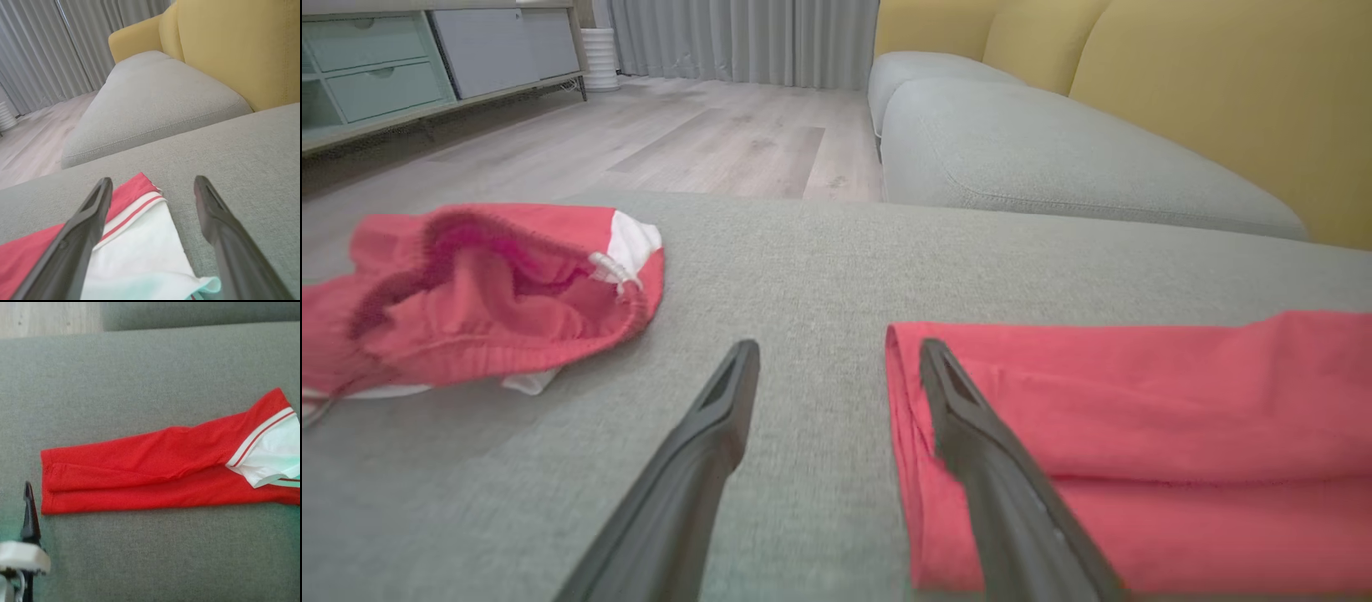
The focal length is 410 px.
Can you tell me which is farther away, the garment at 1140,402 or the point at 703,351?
the point at 703,351
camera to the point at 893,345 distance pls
around 19.2 cm
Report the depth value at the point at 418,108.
around 143.6 cm
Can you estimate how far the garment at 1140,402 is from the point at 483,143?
around 236.6 cm
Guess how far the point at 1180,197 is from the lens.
around 54.7 cm
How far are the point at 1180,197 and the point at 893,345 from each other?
around 59.7 cm
